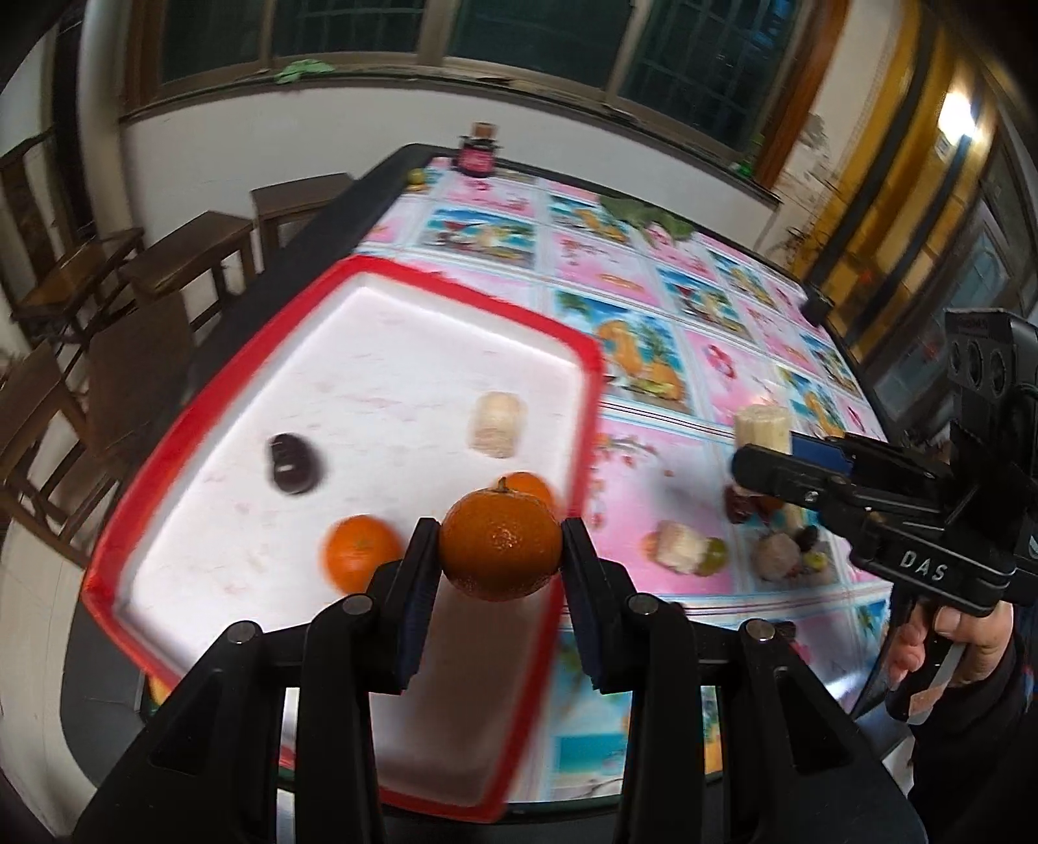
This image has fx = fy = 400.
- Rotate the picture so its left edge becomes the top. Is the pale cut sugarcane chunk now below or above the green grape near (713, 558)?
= above
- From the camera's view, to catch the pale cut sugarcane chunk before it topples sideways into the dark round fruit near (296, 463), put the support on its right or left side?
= left
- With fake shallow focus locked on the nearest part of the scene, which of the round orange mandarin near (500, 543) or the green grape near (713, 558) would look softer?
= the green grape
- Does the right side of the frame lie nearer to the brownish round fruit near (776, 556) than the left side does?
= yes
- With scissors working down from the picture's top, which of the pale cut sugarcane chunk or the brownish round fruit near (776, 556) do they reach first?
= the pale cut sugarcane chunk
